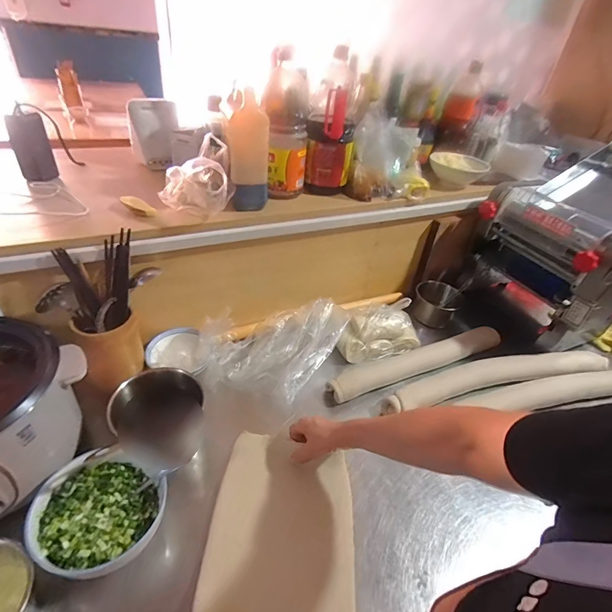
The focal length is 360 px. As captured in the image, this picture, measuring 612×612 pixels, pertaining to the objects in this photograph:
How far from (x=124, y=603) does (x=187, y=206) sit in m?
0.66

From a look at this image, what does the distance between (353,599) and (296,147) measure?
0.86 m

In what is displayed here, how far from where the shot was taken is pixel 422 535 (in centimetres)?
60.1

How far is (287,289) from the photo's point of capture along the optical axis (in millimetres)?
967

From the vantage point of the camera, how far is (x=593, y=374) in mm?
860

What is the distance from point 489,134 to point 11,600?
1.51 m

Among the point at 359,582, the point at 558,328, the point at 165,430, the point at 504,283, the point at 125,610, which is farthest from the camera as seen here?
the point at 504,283

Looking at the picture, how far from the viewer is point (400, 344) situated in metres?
0.91

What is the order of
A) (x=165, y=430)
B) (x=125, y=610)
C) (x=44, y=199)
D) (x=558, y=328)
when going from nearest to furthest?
1. (x=125, y=610)
2. (x=165, y=430)
3. (x=44, y=199)
4. (x=558, y=328)

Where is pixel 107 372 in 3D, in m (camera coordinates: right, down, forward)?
(-0.376, 0.126, 0.689)

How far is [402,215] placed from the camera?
951mm

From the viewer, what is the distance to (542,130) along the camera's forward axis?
48.27 inches

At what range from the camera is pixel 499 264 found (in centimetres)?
110.9

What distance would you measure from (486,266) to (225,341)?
826mm

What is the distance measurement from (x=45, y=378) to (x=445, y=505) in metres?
0.69

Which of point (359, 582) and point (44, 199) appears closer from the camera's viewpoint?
point (359, 582)

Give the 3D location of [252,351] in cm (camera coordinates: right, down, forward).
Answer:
(-12.3, 10.5, 84.3)

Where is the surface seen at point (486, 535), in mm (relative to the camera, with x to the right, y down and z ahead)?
(299, 380, 605)

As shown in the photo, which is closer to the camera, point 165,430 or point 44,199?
point 165,430

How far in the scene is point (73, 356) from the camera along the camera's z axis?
1.901 ft

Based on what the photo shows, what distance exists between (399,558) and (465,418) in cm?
28.9

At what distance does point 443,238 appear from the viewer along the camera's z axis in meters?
1.07

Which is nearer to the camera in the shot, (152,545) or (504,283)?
(152,545)
